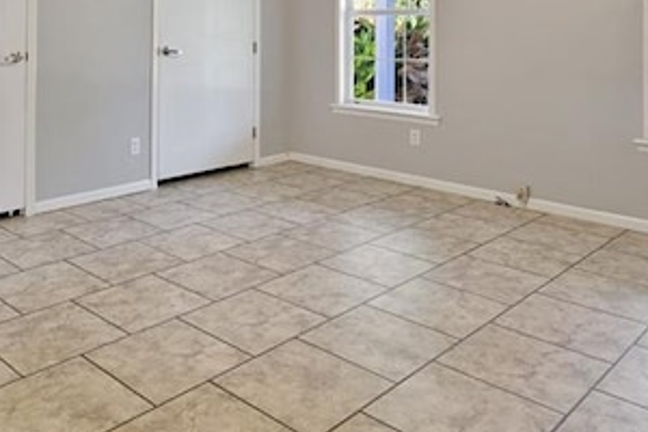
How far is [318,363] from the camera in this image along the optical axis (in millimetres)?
2550

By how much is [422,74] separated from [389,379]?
10.6 ft

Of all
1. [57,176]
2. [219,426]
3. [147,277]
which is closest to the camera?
[219,426]

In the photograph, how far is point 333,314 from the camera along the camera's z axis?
9.78ft

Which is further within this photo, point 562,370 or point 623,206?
point 623,206

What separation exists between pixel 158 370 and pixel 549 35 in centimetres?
333

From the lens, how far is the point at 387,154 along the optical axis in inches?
215

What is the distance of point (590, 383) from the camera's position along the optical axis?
2558mm

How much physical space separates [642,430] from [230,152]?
385cm

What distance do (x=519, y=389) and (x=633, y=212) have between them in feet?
7.72

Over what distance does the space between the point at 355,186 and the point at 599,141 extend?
1645 mm

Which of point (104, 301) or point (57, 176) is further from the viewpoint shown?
point (57, 176)

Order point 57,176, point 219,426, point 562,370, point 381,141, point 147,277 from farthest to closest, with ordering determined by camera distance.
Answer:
1. point 381,141
2. point 57,176
3. point 147,277
4. point 562,370
5. point 219,426

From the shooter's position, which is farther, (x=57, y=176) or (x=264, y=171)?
(x=264, y=171)

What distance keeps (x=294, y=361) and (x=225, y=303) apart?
577 mm

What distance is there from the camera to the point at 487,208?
478 centimetres

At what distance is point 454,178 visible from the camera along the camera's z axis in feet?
16.8

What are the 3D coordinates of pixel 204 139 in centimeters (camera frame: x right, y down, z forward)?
(-94, -60, 531)

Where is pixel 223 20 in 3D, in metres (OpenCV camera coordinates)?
(-0.79, -1.53, 5.25)

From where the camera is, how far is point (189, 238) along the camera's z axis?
12.7 feet

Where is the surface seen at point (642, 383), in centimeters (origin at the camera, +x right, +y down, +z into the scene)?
(104, 54, 259)

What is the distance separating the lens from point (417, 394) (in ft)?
7.87

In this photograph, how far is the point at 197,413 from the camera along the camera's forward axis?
2176 mm
